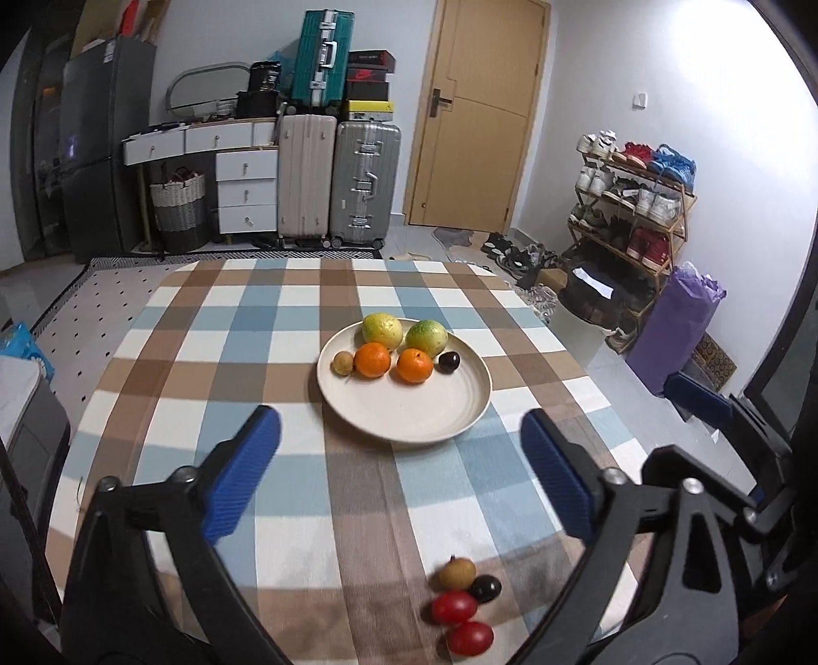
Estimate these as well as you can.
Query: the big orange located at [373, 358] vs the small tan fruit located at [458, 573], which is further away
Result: big orange
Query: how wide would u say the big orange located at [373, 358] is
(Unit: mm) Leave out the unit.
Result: 42
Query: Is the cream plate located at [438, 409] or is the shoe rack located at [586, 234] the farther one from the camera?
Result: shoe rack
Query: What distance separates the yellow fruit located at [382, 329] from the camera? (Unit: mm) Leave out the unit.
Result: 379
